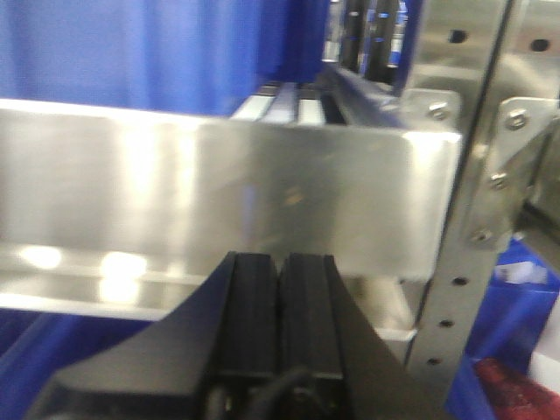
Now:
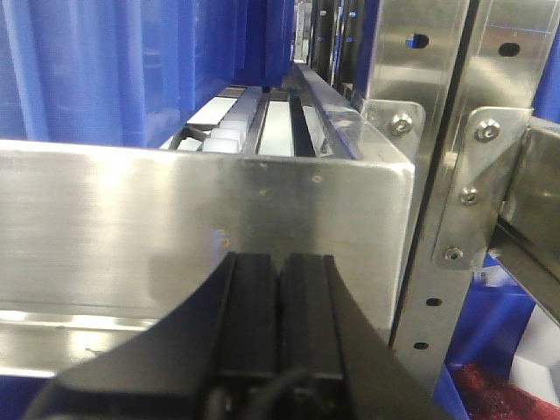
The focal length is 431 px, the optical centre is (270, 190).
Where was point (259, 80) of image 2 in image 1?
[294, 77]
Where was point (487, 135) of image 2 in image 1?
[517, 123]
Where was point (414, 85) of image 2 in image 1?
[451, 76]
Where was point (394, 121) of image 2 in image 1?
[432, 108]
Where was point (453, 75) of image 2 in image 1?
[487, 69]
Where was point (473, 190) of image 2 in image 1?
[502, 174]
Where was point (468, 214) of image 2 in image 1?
[496, 197]
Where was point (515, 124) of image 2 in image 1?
[543, 114]
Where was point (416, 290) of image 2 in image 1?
[444, 269]
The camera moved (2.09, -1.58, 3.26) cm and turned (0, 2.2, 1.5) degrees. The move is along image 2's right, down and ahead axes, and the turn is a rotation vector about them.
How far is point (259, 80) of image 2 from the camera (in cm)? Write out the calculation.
Same point in image 1: (294, 77)
Lens distortion: small
Without the rotation = (294, 77) rotated by (0, -2.2, -1.5) degrees = (274, 77)
Shift in x = 274 - 259 = 15 px
Pixels from centre = 274 - 270 = 4 px
Depth = (focal length * move right - pixels from centre * move ahead) / shift = (431 * 2.09 - 4 * 3.26) / 15 = (900.79 - 13.04) / 15 = 887.75 / 15 = 59.2 cm
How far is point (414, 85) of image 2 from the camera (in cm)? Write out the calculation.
Same point in image 1: (451, 76)
Lens distortion: small
Without the rotation = (451, 76) rotated by (0, -2.2, -1.5) degrees = (429, 73)
Shift in x = 429 - 414 = 15 px
Pixels from centre = 429 - 270 = 159 px
Depth = (focal length * move right - pixels from centre * move ahead) / shift = (431 * 2.09 - 159 * 3.26) / 15 = (900.79 - 518.34) / 15 = 382.45 / 15 = 25.5 cm
